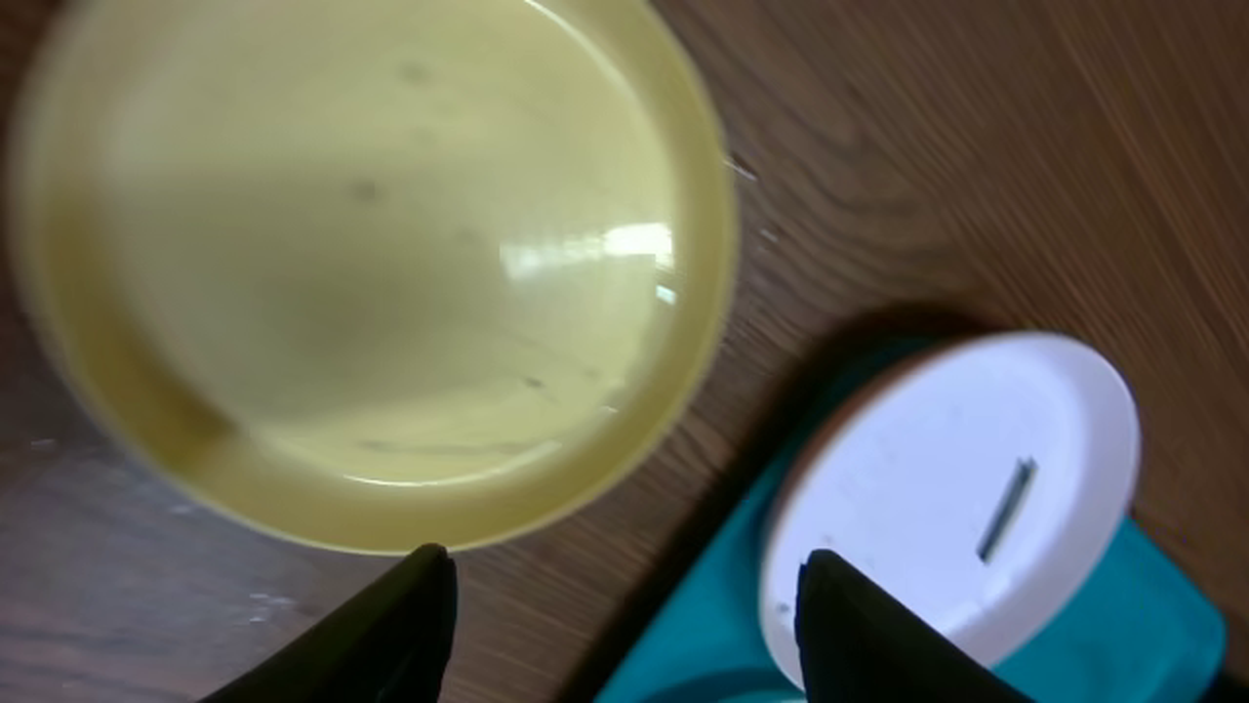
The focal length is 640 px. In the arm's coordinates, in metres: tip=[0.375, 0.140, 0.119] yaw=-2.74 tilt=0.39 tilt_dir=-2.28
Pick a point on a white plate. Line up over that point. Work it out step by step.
White plate: at (955, 496)
Going straight down, the gripper lands at: (489, 352)
Gap right in the image ≈ 0.207 m
Gap up in the image ≈ -0.086 m
Image right, in the arm's axes = (cos(yaw), sin(yaw)) = (cos(-2.74), sin(-2.74)) = (-0.920, -0.391)
Image up, in the arm's axes = (-sin(yaw), cos(yaw)) = (0.391, -0.920)
Move = gap right * image right + gap up * image up = 0.207 * (-0.920, -0.391) + (-0.086) * (0.391, -0.920) = (-0.224, -0.002) m
Goal = tip + move = (0.375, 0.140) + (-0.224, -0.002) = (0.151, 0.138) m
Length of the move = sqrt((-0.224)^2 + (-0.002)^2) = 0.224 m
Lined up already (within 0.02 m)? 0.224 >= 0.02, so no
